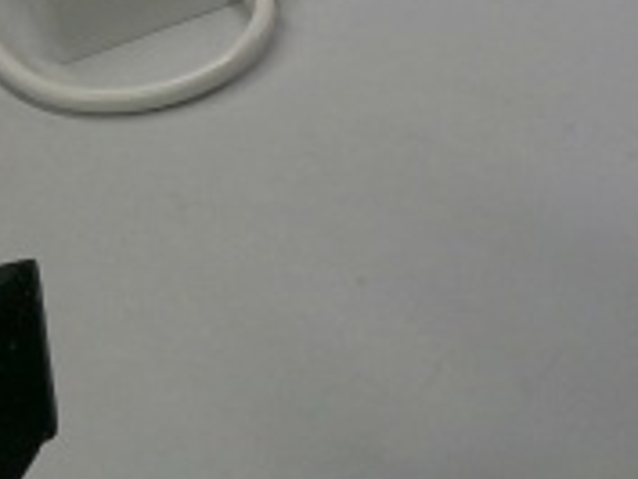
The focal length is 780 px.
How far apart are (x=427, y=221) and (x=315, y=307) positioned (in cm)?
3.5

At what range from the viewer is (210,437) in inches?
6.07

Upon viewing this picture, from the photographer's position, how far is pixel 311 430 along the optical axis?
0.153 meters

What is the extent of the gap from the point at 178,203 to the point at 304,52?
0.067 meters

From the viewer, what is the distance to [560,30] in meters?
0.230

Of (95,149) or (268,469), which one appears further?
(95,149)

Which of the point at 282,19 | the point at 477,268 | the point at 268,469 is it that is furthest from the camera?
the point at 282,19

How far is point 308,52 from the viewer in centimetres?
23.5

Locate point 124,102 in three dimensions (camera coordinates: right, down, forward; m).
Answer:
(-0.055, -0.039, 0.222)

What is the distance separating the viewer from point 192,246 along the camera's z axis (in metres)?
0.188

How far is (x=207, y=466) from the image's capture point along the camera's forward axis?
5.92 inches

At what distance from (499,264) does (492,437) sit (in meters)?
0.042

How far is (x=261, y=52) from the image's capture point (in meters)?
0.237

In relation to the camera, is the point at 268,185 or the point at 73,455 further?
the point at 268,185

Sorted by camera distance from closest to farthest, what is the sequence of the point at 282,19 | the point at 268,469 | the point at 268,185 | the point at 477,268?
the point at 268,469
the point at 477,268
the point at 268,185
the point at 282,19

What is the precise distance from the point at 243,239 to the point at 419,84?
2.81 inches

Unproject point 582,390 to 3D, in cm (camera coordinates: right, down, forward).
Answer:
(5.2, 3.0, 15.2)

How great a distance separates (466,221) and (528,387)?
4.6 cm

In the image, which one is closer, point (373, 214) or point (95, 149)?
point (373, 214)

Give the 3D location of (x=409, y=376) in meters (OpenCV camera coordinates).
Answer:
(0.018, 0.028, 0.158)

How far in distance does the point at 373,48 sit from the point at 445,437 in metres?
0.127

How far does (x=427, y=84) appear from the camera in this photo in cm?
21.9

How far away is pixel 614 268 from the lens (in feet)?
0.559
